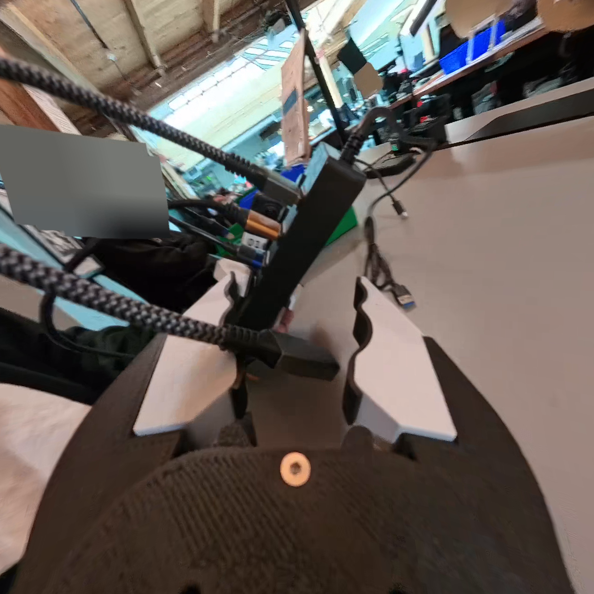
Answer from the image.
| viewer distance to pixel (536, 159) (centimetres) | 32.8 |
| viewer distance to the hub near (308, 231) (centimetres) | 12.7 |
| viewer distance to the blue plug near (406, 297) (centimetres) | 25.6 |
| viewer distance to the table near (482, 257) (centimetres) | 24.6 |
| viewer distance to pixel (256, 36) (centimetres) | 499.1 |
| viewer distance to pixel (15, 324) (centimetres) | 30.0 |
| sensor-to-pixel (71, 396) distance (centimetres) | 28.4 |
